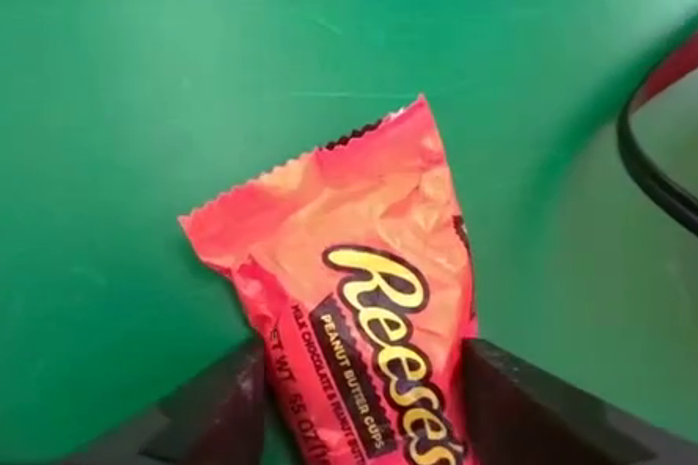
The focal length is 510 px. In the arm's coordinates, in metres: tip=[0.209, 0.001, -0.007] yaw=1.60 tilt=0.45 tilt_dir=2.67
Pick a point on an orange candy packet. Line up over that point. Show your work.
Orange candy packet: at (334, 237)
Going straight down, the gripper lands at: (363, 368)
Gap right in the image ≈ -0.010 m
Gap up in the image ≈ 0.025 m
Image right, in the arm's axes = (cos(yaw), sin(yaw)) = (cos(1.60), sin(1.60)) = (-0.029, 1.000)
Image up, in the arm's axes = (-sin(yaw), cos(yaw)) = (-1.000, -0.029)
Move = gap right × image right + gap up × image up = -0.010 × (-0.029, 1.000) + 0.025 × (-1.000, -0.029) = (-0.025, -0.011) m
Target = tip + move = (0.209, 0.001) + (-0.025, -0.011) = (0.184, -0.010) m
Distance to move = √((-0.025)² + (-0.011)²) = 0.027 m
Lined up already (within 0.02 m)? 0.027 ≥ 0.02, so no
